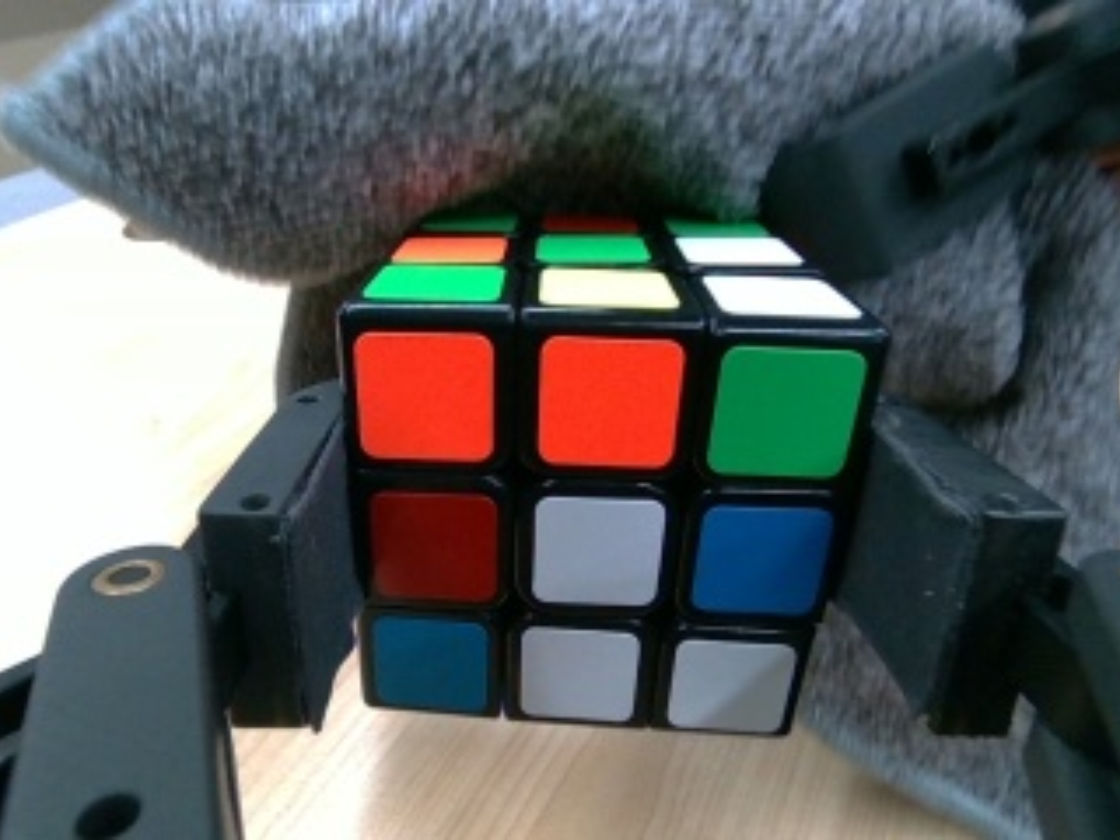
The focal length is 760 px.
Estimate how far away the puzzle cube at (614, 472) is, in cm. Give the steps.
Actual size ≈ 5.4 cm
Edge pixels: (352, 462), (856, 482)
Size in pixels = √((856 - 352)² + (482 - 462)²) = 504 px
Distance from the camera = focal length · actual size / size in pixels = 760 · 5.4 / 504 = 8.1 cm
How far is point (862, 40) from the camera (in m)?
0.112
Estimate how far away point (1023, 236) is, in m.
0.125
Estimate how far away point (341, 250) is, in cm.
12.6
